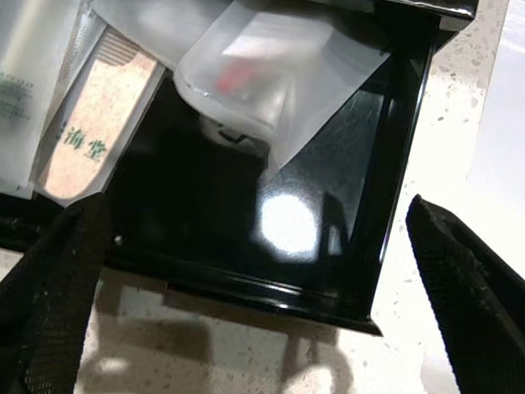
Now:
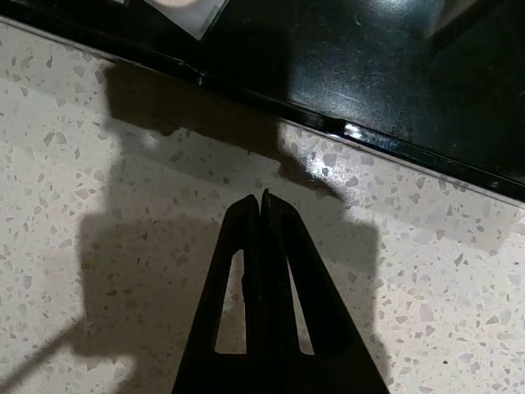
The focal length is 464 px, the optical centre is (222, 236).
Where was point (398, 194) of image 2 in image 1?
hidden
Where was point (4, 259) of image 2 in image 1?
out of view
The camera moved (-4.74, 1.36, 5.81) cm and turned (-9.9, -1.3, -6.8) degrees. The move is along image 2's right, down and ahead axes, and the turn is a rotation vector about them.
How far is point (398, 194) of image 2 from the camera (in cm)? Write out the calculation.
Same point in image 1: hidden, so can't triangulate
Depth by eye ≈ 17.5 cm
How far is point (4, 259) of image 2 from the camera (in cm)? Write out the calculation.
Same point in image 1: out of view, so can't triangulate
Depth by eye ≈ 19.0 cm
